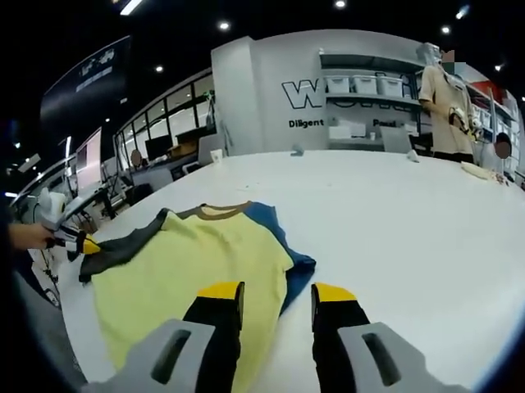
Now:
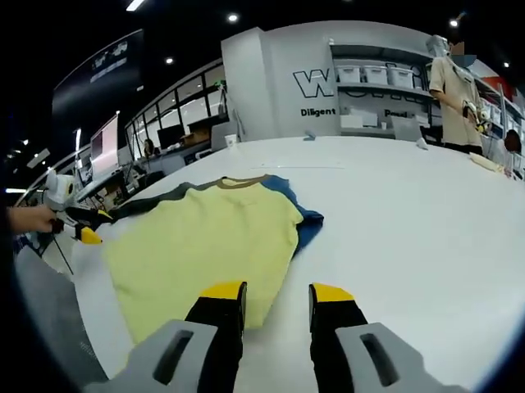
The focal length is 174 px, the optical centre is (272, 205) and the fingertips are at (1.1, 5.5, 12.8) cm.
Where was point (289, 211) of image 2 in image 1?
[277, 253]
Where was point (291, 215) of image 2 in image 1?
[280, 259]
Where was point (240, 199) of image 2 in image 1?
[222, 234]
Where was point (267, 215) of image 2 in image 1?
[250, 257]
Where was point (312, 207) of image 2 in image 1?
[302, 246]
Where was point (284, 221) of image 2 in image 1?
[271, 266]
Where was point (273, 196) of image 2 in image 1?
[258, 230]
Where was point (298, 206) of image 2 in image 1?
[286, 247]
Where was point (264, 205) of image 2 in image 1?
[249, 242]
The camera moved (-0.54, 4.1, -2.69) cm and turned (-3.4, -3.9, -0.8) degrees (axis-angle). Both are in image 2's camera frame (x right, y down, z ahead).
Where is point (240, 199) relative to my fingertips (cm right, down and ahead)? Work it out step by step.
Same point in image 1: (222, 234)
Lens distortion: small
Without the rotation = (222, 234) rotated by (3.4, 3.9, 0.8) degrees = (235, 222)
Disparity in y = 222 − 199 = 23 px
Pixels from centre = 222 − 205 = 17 px
Depth = (focal length × move down − pixels from centre × move ahead) / disparity = (174 × 4.1 − 17 × (-2.69)) / 23 = (713.4 − (-45.73)) / 23 = 759.13 / 23 = 33.0 cm
Right of the camera = (x − centre x) × depth / focal length = (240 − 272) × 33.0 / 174 = -6.1 cm
Down from the camera = (y − centre y) × depth / focal length = (199 − 205) × 33.0 / 174 = -1.1 cm
Offset = (right, down, depth) − fingertips = (-6.1, -1.1, 33.0) − (1.1, 5.5, 12.8) = (-7.2, -6.6, 20.2) cm
Would the fingertips close on that exact spot? no
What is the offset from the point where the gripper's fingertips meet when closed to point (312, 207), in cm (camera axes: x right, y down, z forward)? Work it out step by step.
Same point in image 1: (302, 246)
Lens distortion: small
Without the rotation = (302, 246) rotated by (3.4, 3.9, 0.8) degrees = (313, 236)
Disparity in y = 236 − 207 = 29 px
Pixels from centre = 236 − 205 = 31 px
Depth = (focal length × move down − pixels from centre × move ahead) / disparity = (174 × 4.1 − 31 × (-2.69)) / 29 = (713.4 − (-83.39)) / 29 = 796.79 / 29 = 27.5 cm
Right of the camera ≈ 6.6 cm
Down from the camera ≈ 0.4 cm
Offset = (right, down, depth) − fingertips = (6.6, 0.4, 27.5) − (1.1, 5.5, 12.8) = (5.5, -5.1, 14.7) cm
Would the fingertips close on that exact spot? no
